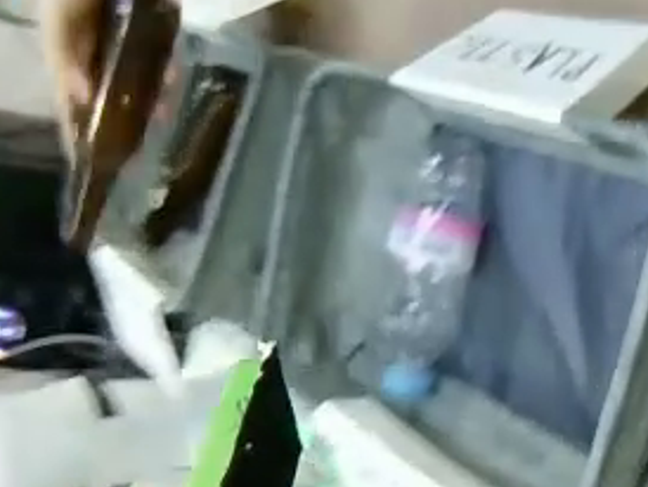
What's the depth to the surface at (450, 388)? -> Close to 22.3 in.
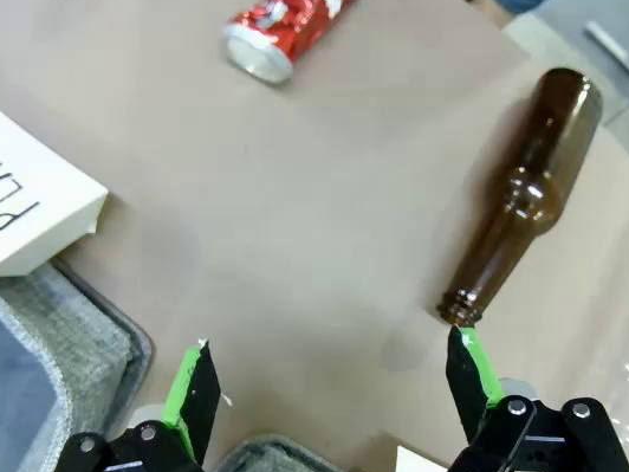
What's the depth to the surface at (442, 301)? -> Close to 9.3 in.
